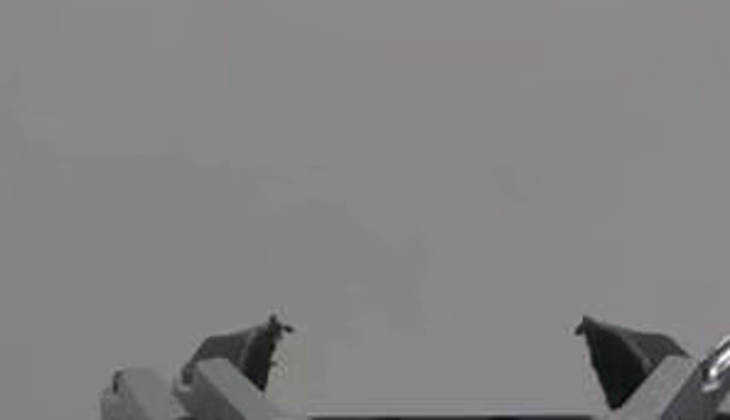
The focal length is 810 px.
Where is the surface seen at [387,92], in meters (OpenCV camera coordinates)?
(0.016, -0.081, 0.553)

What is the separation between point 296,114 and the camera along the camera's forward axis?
55.0 cm

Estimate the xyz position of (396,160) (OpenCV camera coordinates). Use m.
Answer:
(0.023, -0.034, 0.559)

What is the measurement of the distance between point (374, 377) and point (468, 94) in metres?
0.21

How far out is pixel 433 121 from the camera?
558 millimetres

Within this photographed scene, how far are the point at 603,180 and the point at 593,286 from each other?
7.6cm

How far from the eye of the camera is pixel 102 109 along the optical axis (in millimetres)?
537

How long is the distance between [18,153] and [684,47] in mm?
463

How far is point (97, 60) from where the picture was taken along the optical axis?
0.53m

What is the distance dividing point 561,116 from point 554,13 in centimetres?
7.2

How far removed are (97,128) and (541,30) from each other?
12.19 inches

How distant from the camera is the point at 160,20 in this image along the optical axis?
534mm

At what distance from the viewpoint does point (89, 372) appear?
1.823 ft

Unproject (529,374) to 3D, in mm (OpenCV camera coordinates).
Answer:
(117, 116, 581)

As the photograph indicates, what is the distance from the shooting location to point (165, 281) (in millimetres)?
554

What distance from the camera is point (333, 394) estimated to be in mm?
574

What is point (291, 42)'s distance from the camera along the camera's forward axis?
54.4cm

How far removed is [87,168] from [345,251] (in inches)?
7.14
